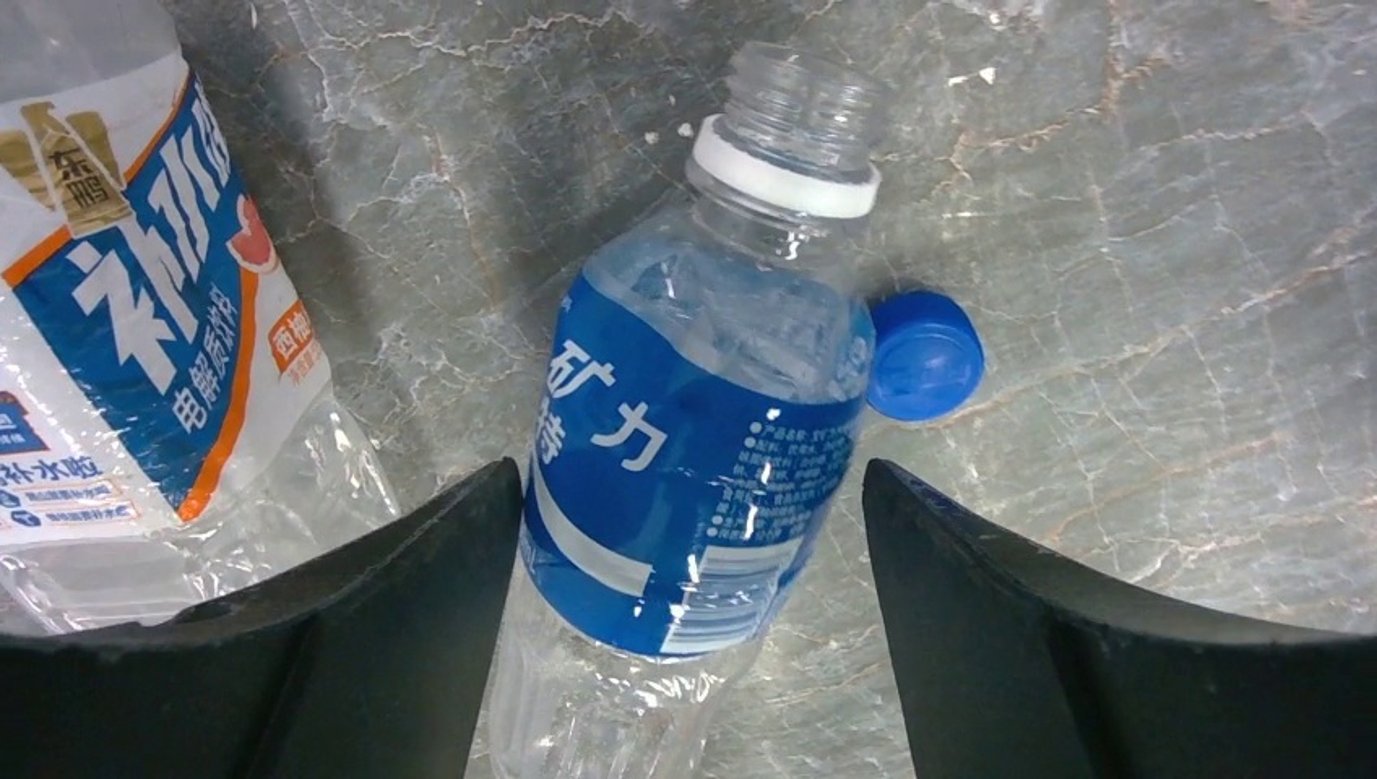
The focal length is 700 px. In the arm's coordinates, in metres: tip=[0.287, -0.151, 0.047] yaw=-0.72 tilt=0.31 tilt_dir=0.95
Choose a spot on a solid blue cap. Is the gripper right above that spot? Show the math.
Solid blue cap: pixel (924, 354)
Spot straight below the gripper: (690, 479)
Error right in the image ≈ 0.052 m
Error up in the image ≈ 0.016 m
Image right, in the arm's axes = (cos(yaw), sin(yaw)) = (cos(-0.72), sin(-0.72)) = (0.752, -0.659)
Image up, in the arm's axes = (-sin(yaw), cos(yaw)) = (0.659, 0.752)
Move = error right × image right + error up × image up = 0.052 × (0.752, -0.659) + 0.016 × (0.659, 0.752) = (0.050, -0.022) m
New position = tip + move = (0.287, -0.151) + (0.050, -0.022) = (0.337, -0.173) m
Length of the move = √(0.050² + (-0.022)²) = 0.055 m
Lined up (within 0.02 m)? 0.055 ≥ 0.02, so no
